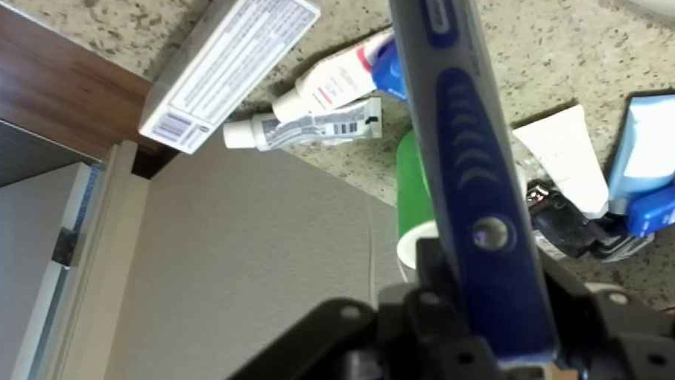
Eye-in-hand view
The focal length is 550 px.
Query: I need to know: is the point at x=317, y=216 nearer the camera than the point at x=118, y=16 is? (yes/no)
Result: no
Query: I need to know: is the point at x=448, y=307 nearer the camera than the point at x=287, y=7 is? (yes/no)
Result: yes
Query: I need to know: is the point at x=286, y=66 nearer the camera than the point at x=351, y=221 is? (yes/no)
Result: yes
Query: Under 700 mm from the camera, the point at x=518, y=135? (yes/no)
Result: yes
Query: Based on this photo, what's the distance between the point at x=351, y=221 and the point at x=287, y=7?
Result: 661 mm
